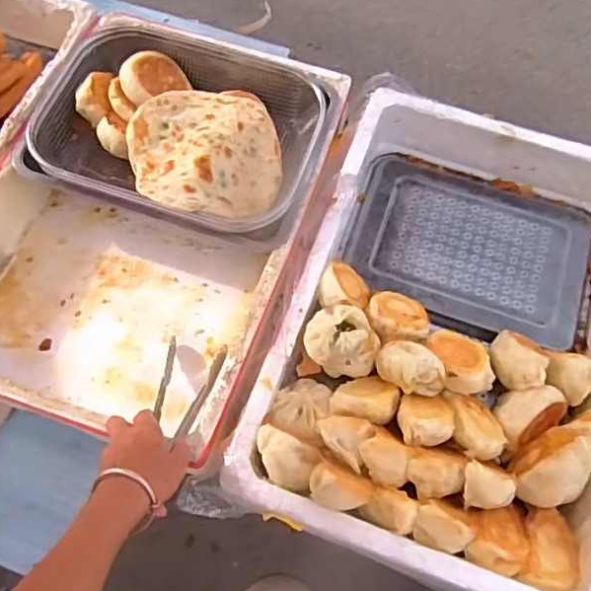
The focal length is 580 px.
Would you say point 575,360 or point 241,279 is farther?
point 241,279

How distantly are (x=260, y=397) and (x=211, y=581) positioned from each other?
854mm

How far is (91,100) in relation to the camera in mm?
807

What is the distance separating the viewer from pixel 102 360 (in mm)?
755

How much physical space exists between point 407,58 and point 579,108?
0.587m

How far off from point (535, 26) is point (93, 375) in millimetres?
2126

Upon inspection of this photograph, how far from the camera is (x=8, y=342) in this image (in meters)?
0.757

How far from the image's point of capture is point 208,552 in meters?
1.306

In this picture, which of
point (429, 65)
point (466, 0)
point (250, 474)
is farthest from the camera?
point (466, 0)

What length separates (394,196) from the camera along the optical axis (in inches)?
33.35

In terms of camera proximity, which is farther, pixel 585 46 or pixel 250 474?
pixel 585 46

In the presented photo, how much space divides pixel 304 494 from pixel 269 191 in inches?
16.15

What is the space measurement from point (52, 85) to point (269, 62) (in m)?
0.316

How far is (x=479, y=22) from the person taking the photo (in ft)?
7.160

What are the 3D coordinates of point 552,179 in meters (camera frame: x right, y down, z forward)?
(0.367, -0.167, 0.841)

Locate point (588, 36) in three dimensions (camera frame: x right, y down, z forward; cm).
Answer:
(102.6, -91.0, 206.3)

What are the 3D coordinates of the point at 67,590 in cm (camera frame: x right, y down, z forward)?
(-16.1, 20.9, 40.0)

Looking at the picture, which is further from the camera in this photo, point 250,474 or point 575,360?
point 575,360

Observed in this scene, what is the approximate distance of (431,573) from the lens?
575mm

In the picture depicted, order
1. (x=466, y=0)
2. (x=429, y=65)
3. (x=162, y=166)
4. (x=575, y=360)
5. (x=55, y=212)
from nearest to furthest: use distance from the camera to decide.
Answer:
1. (x=575, y=360)
2. (x=162, y=166)
3. (x=55, y=212)
4. (x=429, y=65)
5. (x=466, y=0)

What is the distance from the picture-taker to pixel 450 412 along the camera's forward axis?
665mm

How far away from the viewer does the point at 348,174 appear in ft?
2.549

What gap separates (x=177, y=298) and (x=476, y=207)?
1.476 ft
